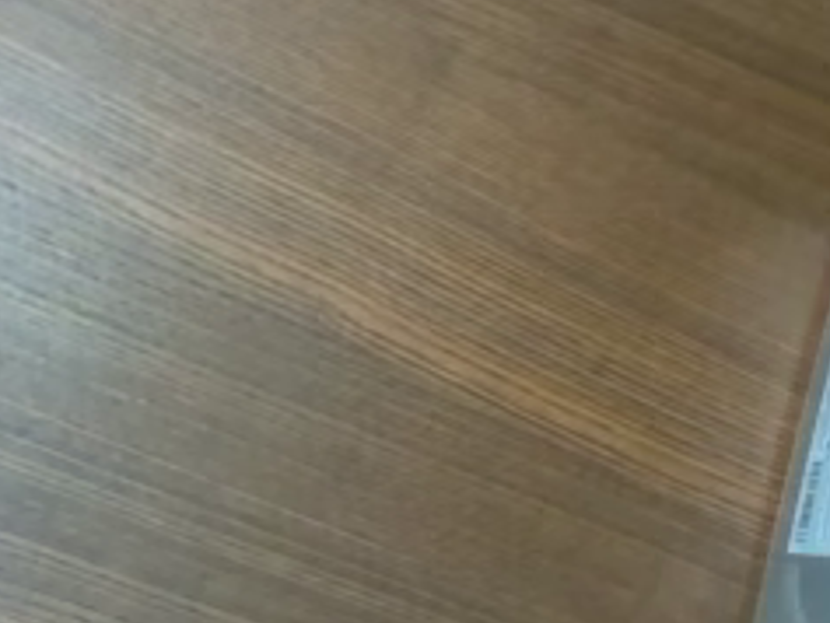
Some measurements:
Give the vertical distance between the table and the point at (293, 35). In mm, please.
0
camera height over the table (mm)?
359
